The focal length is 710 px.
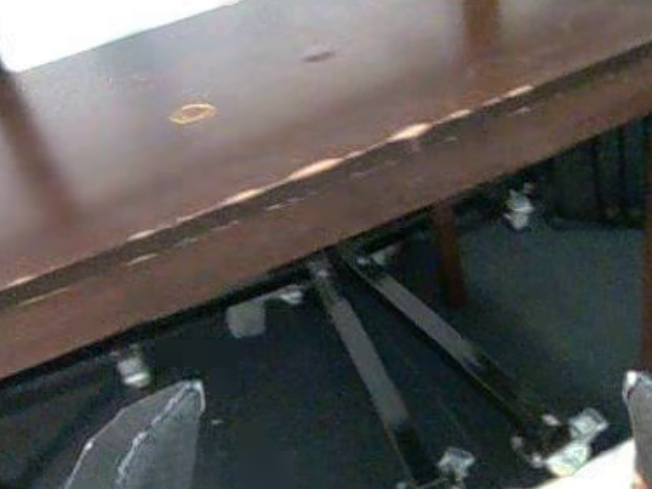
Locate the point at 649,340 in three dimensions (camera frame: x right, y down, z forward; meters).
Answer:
(0.346, 0.102, 0.736)

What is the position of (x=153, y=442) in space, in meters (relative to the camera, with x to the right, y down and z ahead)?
(-0.022, 0.026, 0.091)

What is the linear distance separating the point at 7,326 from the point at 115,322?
0.214ft

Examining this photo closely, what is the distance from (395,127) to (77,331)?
256 millimetres

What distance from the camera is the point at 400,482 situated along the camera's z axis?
869mm

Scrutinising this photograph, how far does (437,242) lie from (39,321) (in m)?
0.866

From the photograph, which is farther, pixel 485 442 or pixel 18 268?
pixel 485 442

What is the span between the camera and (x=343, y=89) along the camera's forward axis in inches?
23.48

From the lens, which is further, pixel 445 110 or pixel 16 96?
pixel 16 96

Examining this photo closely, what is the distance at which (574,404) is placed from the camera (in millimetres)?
1016

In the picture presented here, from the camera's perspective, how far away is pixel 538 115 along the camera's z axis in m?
0.525

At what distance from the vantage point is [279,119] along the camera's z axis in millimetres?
572

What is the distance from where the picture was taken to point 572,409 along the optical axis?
1.009m

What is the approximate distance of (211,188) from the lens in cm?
49.1

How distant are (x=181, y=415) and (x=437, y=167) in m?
0.431

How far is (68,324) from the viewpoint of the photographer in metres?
0.465

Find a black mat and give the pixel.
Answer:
[317,486]
